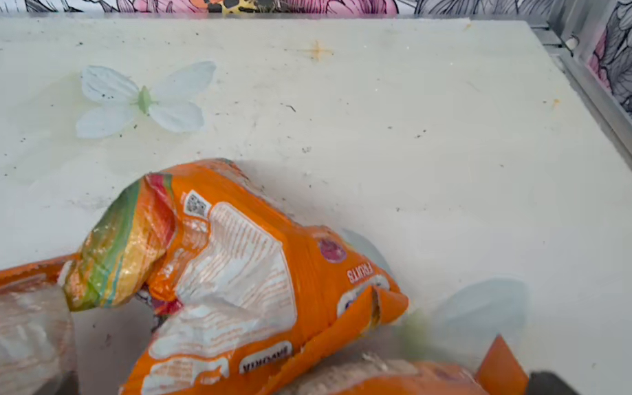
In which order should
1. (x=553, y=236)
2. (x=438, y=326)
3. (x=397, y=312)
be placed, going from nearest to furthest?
(x=397, y=312)
(x=438, y=326)
(x=553, y=236)

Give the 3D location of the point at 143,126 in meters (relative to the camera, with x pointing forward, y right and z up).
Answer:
(0.316, -0.122, 0.047)

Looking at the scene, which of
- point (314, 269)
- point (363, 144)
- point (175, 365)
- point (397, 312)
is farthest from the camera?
point (363, 144)

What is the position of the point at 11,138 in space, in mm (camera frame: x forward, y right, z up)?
(303, -206, 38)

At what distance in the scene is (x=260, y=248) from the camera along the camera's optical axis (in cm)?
18.4

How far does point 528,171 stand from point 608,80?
0.713 feet

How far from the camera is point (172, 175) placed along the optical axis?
19.9 centimetres

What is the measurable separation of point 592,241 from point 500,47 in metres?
0.189

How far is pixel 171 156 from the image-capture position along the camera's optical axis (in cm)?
29.9

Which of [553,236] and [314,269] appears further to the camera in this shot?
[553,236]

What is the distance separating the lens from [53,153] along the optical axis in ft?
0.973

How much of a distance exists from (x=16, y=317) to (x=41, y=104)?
217 mm

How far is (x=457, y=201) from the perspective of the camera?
0.941 ft

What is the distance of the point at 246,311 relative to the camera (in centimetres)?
17.4

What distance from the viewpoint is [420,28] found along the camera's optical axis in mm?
409

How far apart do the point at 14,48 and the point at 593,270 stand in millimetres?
444

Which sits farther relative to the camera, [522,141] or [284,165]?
[522,141]

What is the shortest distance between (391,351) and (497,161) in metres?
0.148

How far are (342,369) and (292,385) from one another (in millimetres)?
19

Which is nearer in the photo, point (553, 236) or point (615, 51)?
point (553, 236)

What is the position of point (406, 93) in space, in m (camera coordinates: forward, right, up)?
(0.350, 0.069, 0.075)

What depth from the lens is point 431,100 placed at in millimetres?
347

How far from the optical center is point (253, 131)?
317 millimetres
